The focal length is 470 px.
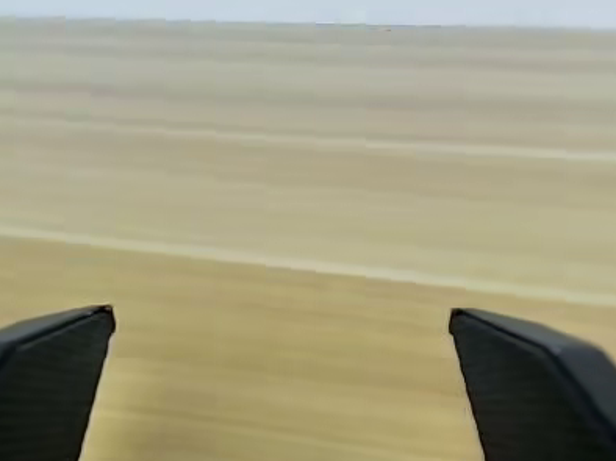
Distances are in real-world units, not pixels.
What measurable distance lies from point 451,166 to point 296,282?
0.395 ft

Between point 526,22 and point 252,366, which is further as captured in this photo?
point 526,22

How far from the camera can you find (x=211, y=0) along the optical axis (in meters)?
0.473

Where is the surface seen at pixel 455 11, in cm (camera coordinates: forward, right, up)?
(45.3, 13.2, 19.6)

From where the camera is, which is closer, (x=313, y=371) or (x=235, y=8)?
(x=313, y=371)

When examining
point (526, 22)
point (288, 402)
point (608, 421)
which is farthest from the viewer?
point (526, 22)

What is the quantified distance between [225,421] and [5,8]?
55.8cm

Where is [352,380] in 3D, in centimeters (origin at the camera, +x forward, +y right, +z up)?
(13.5, 1.3, -4.3)

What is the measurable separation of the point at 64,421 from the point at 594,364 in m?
0.082

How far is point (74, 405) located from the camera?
0.080 metres

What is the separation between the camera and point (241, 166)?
0.814 ft

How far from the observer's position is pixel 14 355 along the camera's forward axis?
0.062 metres

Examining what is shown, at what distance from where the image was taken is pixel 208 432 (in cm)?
12.1

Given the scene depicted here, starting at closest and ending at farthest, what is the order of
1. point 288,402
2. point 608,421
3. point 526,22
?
1. point 608,421
2. point 288,402
3. point 526,22

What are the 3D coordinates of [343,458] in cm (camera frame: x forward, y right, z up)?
(11.5, 0.9, -5.7)

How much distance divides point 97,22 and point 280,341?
0.482m

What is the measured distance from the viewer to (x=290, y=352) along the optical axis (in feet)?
0.473

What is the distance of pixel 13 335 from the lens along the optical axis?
0.215 feet

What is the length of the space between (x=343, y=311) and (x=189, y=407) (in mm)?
60

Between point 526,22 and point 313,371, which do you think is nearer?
point 313,371

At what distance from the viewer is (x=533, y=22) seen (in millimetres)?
449

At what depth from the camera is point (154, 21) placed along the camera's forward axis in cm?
49.6
